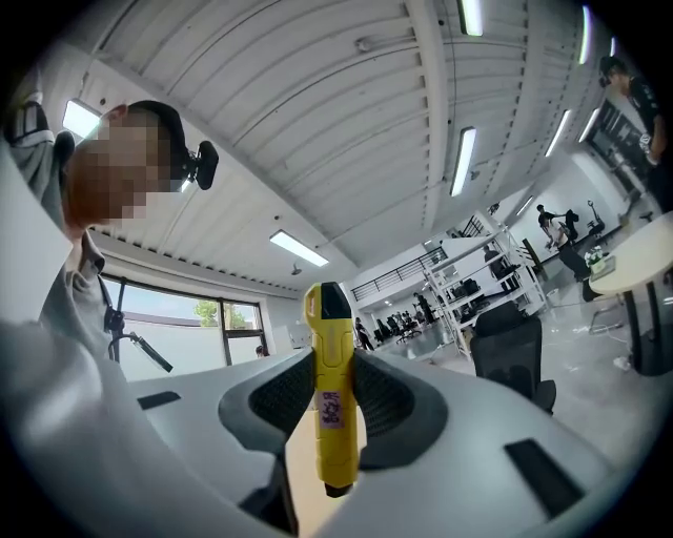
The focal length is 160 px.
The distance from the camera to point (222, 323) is 2357 mm.
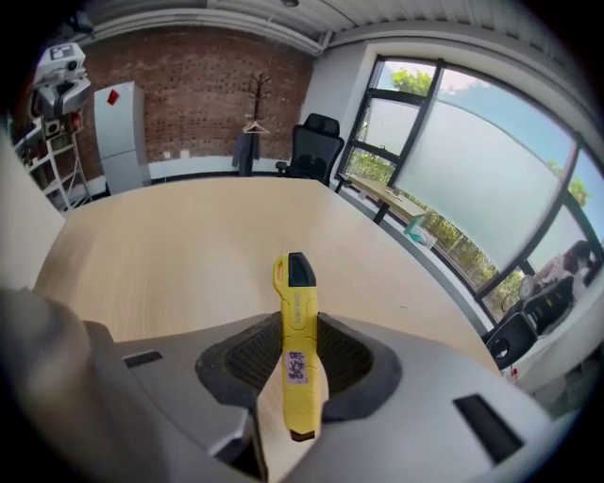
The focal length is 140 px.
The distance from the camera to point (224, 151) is 1767 mm.
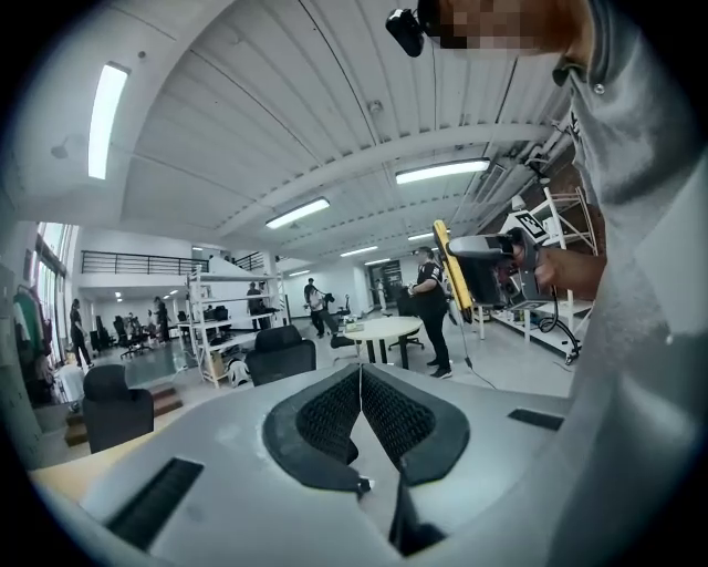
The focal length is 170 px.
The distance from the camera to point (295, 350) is 1125 mm.
